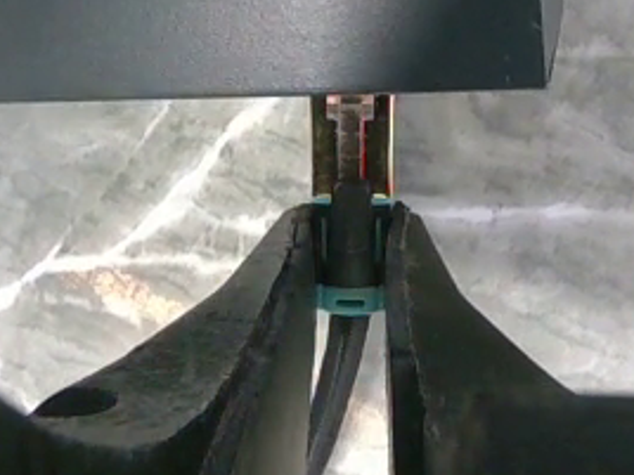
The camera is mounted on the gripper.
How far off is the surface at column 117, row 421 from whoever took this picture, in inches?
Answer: Maybe 2.8 inches.
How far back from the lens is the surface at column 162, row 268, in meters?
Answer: 0.183 meters.
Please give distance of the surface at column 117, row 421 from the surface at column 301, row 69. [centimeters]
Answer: Close to 5.0 centimeters.
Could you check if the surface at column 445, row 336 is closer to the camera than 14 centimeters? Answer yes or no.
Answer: yes
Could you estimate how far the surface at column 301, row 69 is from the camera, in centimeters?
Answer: Estimated at 10.7 centimeters.
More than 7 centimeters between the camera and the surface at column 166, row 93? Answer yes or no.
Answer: yes
